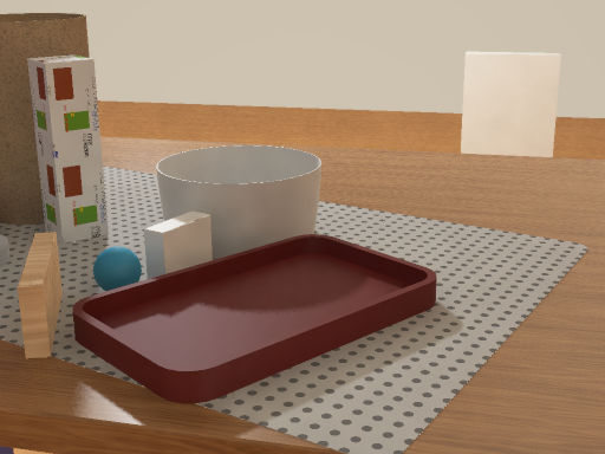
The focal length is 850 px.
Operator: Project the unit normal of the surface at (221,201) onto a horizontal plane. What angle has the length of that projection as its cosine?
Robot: 4°
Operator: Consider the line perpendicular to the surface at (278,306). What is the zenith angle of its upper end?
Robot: 0°
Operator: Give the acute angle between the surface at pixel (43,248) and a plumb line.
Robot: 90°
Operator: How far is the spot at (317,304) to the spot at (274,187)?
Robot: 15 centimetres
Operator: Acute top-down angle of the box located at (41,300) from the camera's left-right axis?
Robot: 79°
